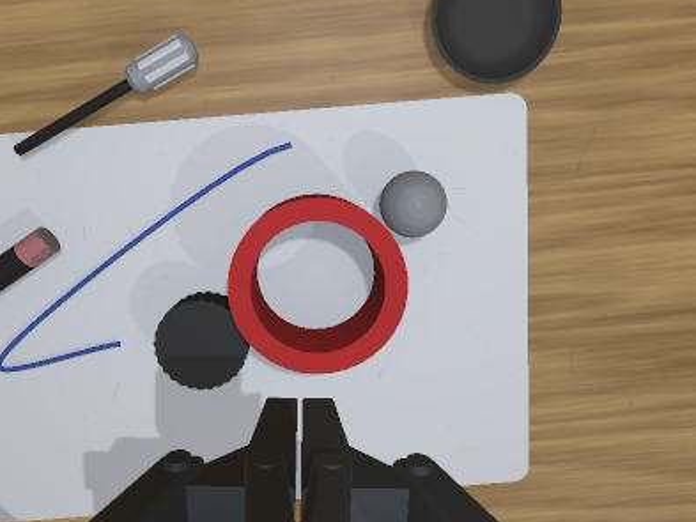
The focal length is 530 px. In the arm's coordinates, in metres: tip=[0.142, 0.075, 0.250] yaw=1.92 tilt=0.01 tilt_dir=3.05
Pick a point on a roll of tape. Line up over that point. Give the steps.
Roll of tape: at (333, 338)
Where the gripper would land: (301, 263)
Offset right in the image ~ 0.021 m
Offset up in the image ~ -0.042 m
Image right, in the arm's axes = (cos(yaw), sin(yaw)) = (cos(1.92), sin(1.92)) = (-0.342, 0.940)
Image up, in the arm's axes = (-sin(yaw), cos(yaw)) = (-0.940, -0.342)
Move = offset right * image right + offset up * image up = 0.021 * (-0.342, 0.940) + (-0.042) * (-0.940, -0.342) = (0.032, 0.034) m
Target = tip + move = (0.142, 0.075) + (0.032, 0.034) = (0.174, 0.109) m
Length of the move = sqrt(0.032**2 + 0.034**2) = 0.047 m
Already lined up (within 0.02 m)? 0.047 >= 0.02, so no
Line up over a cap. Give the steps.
Cap: at (201, 342)
Where the gripper would land: (301, 263)
Offset right in the image ~ -0.061 m
Offset up in the image ~ -0.047 m
Image right, in the arm's axes = (cos(yaw), sin(yaw)) = (cos(1.92), sin(1.92)) = (-0.342, 0.940)
Image up, in the arm's axes = (-sin(yaw), cos(yaw)) = (-0.940, -0.342)
Move = offset right * image right + offset up * image up = -0.061 * (-0.342, 0.940) + (-0.047) * (-0.940, -0.342) = (0.065, -0.041) m
Target = tip + move = (0.142, 0.075) + (0.065, -0.041) = (0.207, 0.034) m
Length of the move = sqrt(0.065**2 + (-0.041)**2) = 0.077 m
Already lined up (within 0.02 m)? 0.077 >= 0.02, so no
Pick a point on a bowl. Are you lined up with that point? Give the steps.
Bowl: at (496, 13)
Where the gripper would land: (301, 263)
Offset right in the image ~ 0.114 m
Offset up in the image ~ 0.154 m
Image right, in the arm's axes = (cos(yaw), sin(yaw)) = (cos(1.92), sin(1.92)) = (-0.342, 0.940)
Image up, in the arm's axes = (-sin(yaw), cos(yaw)) = (-0.940, -0.342)
Move = offset right * image right + offset up * image up = 0.114 * (-0.342, 0.940) + 0.154 * (-0.940, -0.342) = (-0.184, 0.054) m
Target = tip + move = (0.142, 0.075) + (-0.184, 0.054) = (-0.042, 0.129) m
Length of the move = sqrt((-0.184)**2 + 0.054**2) = 0.192 m
Lined up (within 0.02 m)? 0.192 >= 0.02, so no
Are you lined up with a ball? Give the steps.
Ball: at (413, 204)
Where the gripper would land: (301, 263)
Offset right in the image ~ 0.062 m
Offset up in the image ~ 0.042 m
Image right, in the arm's axes = (cos(yaw), sin(yaw)) = (cos(1.92), sin(1.92)) = (-0.342, 0.940)
Image up, in the arm's axes = (-sin(yaw), cos(yaw)) = (-0.940, -0.342)
Move = offset right * image right + offset up * image up = 0.062 * (-0.342, 0.940) + 0.042 * (-0.940, -0.342) = (-0.061, 0.044) m
Target = tip + move = (0.142, 0.075) + (-0.061, 0.044) = (0.081, 0.119) m
Length of the move = sqrt((-0.061)**2 + 0.044**2) = 0.075 m
Lined up (within 0.02 m)? 0.075 >= 0.02, so no
